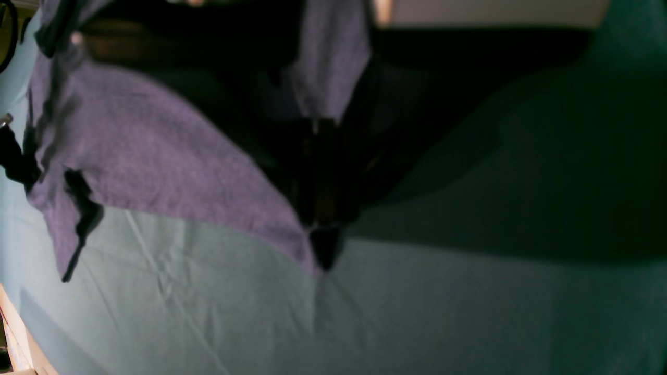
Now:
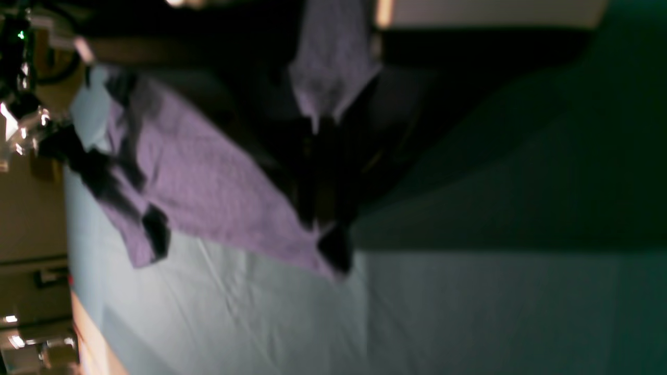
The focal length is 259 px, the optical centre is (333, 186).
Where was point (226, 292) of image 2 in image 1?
[157, 273]
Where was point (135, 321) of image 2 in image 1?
[52, 305]
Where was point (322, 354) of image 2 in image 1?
[266, 330]
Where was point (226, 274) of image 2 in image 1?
[159, 252]
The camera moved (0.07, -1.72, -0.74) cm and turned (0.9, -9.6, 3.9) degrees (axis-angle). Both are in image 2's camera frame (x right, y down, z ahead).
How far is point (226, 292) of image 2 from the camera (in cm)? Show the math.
Same point in image 1: (157, 273)
Lens distortion: too large to triangulate
Depth ≈ 28.1 cm
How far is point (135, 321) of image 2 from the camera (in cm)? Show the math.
Same point in image 1: (52, 305)
Lens distortion: too large to triangulate
Depth ≈ 48.7 cm
